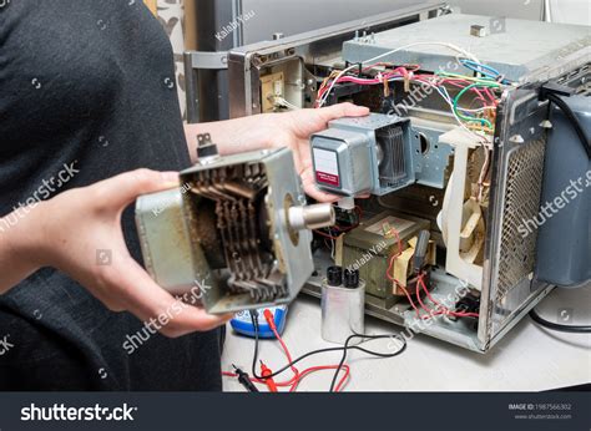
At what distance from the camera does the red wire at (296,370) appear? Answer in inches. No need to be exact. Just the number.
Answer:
38
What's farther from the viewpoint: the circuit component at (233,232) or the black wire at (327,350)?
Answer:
black wire
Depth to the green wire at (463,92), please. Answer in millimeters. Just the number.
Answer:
943
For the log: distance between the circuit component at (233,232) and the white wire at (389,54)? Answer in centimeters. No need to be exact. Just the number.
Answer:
39
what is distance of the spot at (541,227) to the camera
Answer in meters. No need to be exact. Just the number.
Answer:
0.99
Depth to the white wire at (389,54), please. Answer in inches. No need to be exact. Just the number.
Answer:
39
